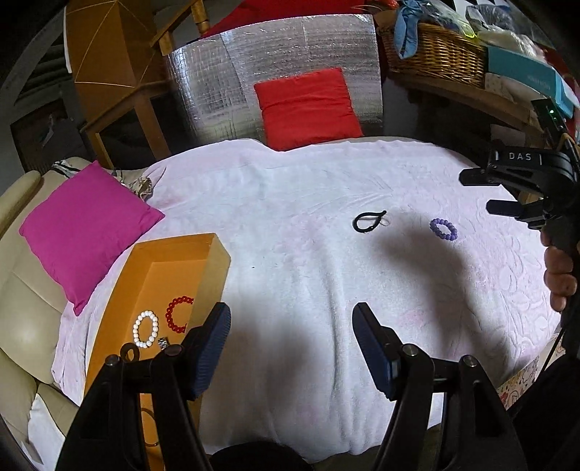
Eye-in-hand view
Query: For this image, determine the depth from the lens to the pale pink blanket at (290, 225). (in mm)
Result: 413 millimeters.
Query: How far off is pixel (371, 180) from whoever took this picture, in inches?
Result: 19 inches.
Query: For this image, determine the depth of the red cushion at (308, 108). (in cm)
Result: 79 centimeters.
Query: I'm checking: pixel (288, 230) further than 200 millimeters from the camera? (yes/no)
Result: Yes.
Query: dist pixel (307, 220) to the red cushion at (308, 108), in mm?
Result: 658 millimeters.
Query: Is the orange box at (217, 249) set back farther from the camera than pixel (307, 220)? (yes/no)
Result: No.
